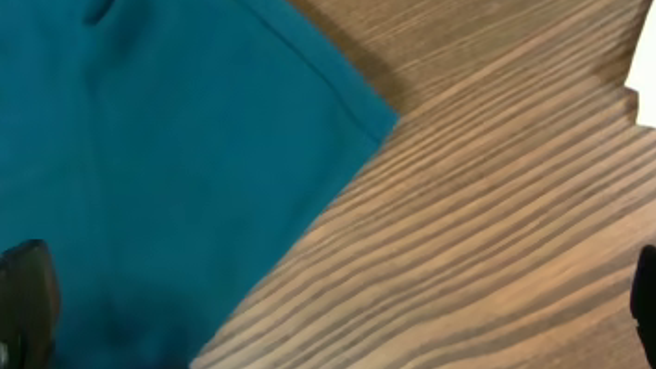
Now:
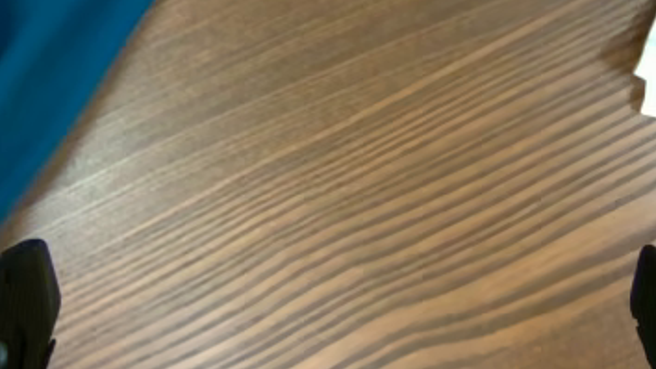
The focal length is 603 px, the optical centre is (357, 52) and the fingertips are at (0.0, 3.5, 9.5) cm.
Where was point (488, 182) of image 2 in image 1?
[496, 197]
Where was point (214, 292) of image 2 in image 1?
[242, 314]
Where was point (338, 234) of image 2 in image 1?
[355, 253]
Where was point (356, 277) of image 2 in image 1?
[375, 295]
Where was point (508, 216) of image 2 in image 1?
[518, 229]
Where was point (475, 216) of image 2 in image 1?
[485, 230]
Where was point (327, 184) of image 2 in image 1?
[344, 205]
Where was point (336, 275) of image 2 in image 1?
[356, 293]
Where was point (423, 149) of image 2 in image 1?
[433, 167]
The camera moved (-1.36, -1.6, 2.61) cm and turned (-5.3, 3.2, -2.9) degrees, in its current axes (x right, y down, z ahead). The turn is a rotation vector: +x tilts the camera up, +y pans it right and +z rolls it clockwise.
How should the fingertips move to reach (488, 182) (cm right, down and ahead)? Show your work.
Same point in image 1: (496, 197)
Lens distortion: small
Corrected for the turn = (496, 197) rotated by (5.3, -3.2, 2.9) degrees = (453, 144)
Shift in y = 144 - 182 = -38 px
Pixels from centre = 144 - 52 = 92 px
Depth = (focal length * move down - pixels from centre * move ahead) / shift = (603 * (-1.6) - 92 * 2.61) / (-38) = (-964.8 - 240.12) / (-38) = -1204.92 / (-38) = 31.7 cm
Right of the camera = (x - centre x) * depth / focal length = (488 - 357) * 31.7 / 603 = 6.9 cm
Down from the camera = (y - centre y) * depth / focal length = (182 - 52) * 31.7 / 603 = 6.8 cm
From the fingertips = (right, down, depth) - fingertips = (6.9, 6.8, 31.7) - (0.0, 3.5, 9.5) = (6.9, 3.3, 22.2) cm
Would the fingertips close on that exact spot? no
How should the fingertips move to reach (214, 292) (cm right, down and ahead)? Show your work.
Same point in image 1: (242, 314)
Lens distortion: small
Corrected for the turn = (242, 314) rotated by (5.3, -3.2, 2.9) degrees = (200, 246)
Shift in y = 246 - 292 = -46 px
Pixels from centre = 246 - 52 = 194 px
Depth = (focal length * move down - pixels from centre * move ahead) / shift = (603 * (-1.6) - 194 * 2.61) / (-46) = (-964.8 - 506.34) / (-46) = -1471.14 / (-46) = 32.0 cm
Right of the camera = (x - centre x) * depth / focal length = (214 - 357) * 32.0 / 603 = -7.6 cm
Down from the camera = (y - centre y) * depth / focal length = (292 - 52) * 32.0 / 603 = 12.7 cm
From the fingertips = (right, down, depth) - fingertips = (-7.6, 12.7, 32.0) - (0.0, 3.5, 9.5) = (-7.6, 9.2, 22.5) cm
Would the fingertips close on that exact spot? no
